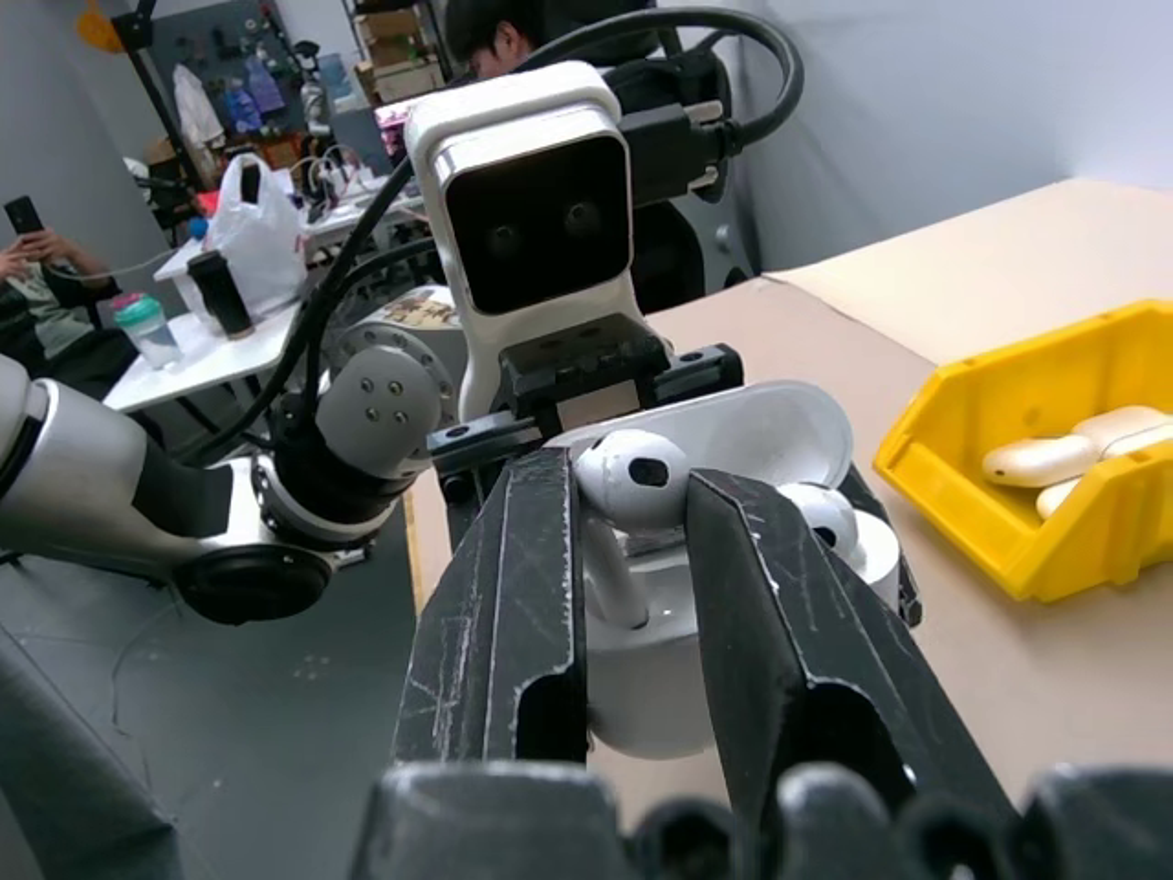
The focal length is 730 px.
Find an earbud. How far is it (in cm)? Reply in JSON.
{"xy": [633, 475], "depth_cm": 9.7}
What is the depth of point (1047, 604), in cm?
32.7
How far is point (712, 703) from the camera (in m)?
0.082
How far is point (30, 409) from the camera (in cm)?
26.7
